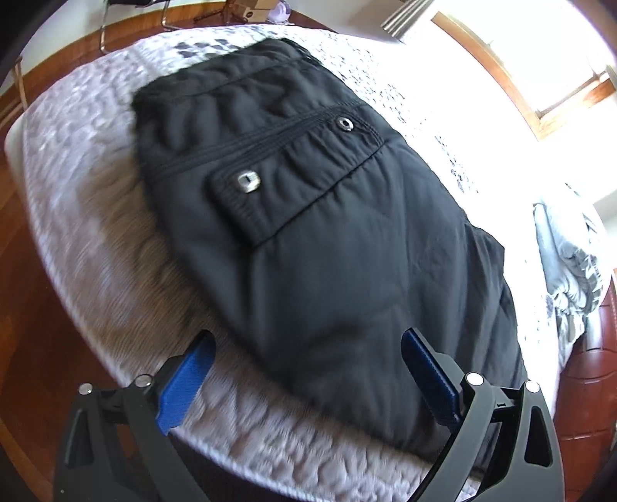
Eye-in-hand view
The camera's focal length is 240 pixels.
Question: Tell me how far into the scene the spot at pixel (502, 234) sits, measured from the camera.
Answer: About 0.435 metres.

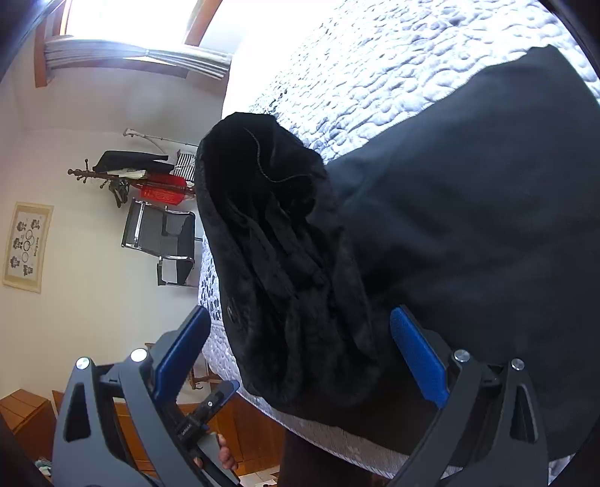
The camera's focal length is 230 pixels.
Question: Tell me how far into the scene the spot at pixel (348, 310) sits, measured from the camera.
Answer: About 0.098 metres.

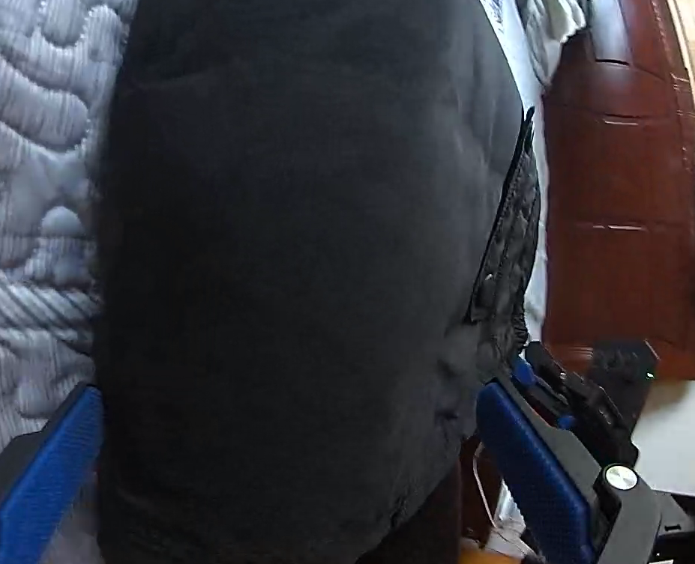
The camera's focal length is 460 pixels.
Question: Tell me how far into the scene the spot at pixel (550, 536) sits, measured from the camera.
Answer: About 0.079 metres.

